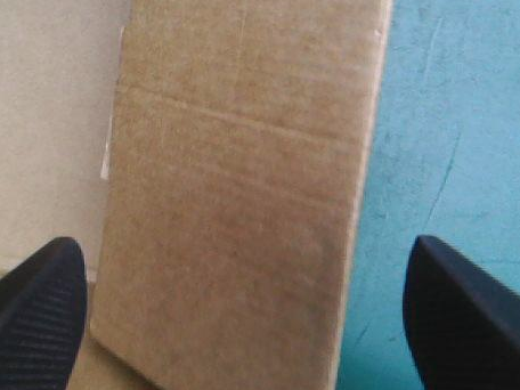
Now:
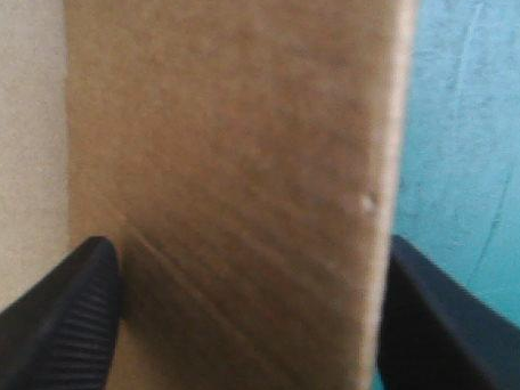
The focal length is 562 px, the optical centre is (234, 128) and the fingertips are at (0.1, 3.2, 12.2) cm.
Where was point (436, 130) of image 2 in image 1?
[411, 99]
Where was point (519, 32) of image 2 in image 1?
[465, 38]
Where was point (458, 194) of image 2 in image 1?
[425, 145]
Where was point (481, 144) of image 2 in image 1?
[441, 111]
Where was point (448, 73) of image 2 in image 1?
[420, 62]
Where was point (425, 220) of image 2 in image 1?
[403, 163]
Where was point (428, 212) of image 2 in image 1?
[404, 157]
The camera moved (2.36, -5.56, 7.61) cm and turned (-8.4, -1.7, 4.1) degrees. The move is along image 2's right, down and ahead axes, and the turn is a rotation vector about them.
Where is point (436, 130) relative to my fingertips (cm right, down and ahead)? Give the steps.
In image 1: (411, 99)
Lens distortion: small
With the camera's turn undone = (411, 99) rotated by (8.4, 1.7, -4.1) degrees = (428, 1)
Parallax in y = 1 - 130 = -129 px
Pixels from centre = 1 - 128 = -127 px
Depth = (focal length * move down - pixels from centre * move ahead) / parallax = (562 * (-5.56) - (-127) * 7.61) / (-129) = (-3124.72 - (-966.47)) / (-129) = -2158.25 / (-129) = 16.7 cm
Right of the camera = (x - centre x) * depth / focal length = (436 - 234) * 16.7 / 562 = 6.0 cm
Down from the camera = (y - centre y) * depth / focal length = (130 - 128) * 16.7 / 562 = 0.1 cm
Offset = (right, down, depth) - fingertips = (6.0, 0.1, 16.7) - (0.1, 3.2, 12.2) = (5.9, -3.1, 4.5) cm
Between the fingers? no
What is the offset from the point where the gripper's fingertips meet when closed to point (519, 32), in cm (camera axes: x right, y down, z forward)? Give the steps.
In image 1: (465, 38)
Lens distortion: small
With the camera's turn undone = (465, 38) rotated by (8.4, 1.7, -4.1) degrees = (483, -69)
Parallax in y = -69 - 32 = -101 px
Pixels from centre = -69 - 128 = -197 px
Depth = (focal length * move down - pixels from centre * move ahead) / parallax = (562 * (-5.56) - (-197) * 7.61) / (-101) = (-3124.72 - (-1499.17)) / (-101) = -1625.55 / (-101) = 16.1 cm
Right of the camera = (x - centre x) * depth / focal length = (519 - 234) * 16.1 / 562 = 8.2 cm
Down from the camera = (y - centre y) * depth / focal length = (32 - 128) * 16.1 / 562 = -2.8 cm
Offset = (right, down, depth) - fingertips = (8.2, -2.8, 16.1) - (0.1, 3.2, 12.2) = (8.1, -6.0, 3.9) cm
Between the fingers? no
